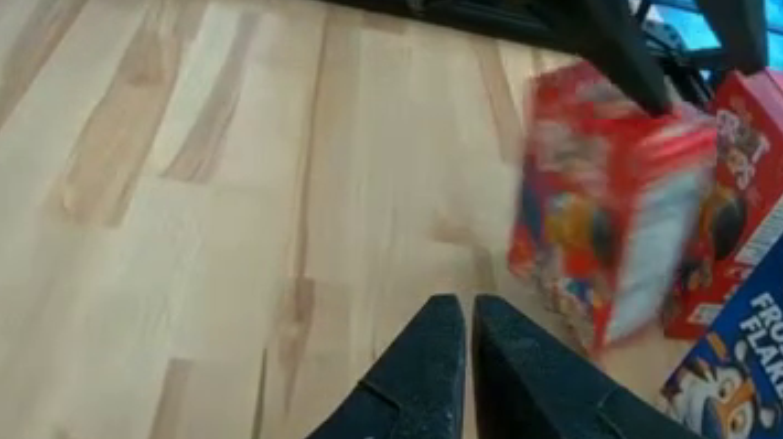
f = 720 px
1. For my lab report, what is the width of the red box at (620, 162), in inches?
approx. 3.0 inches
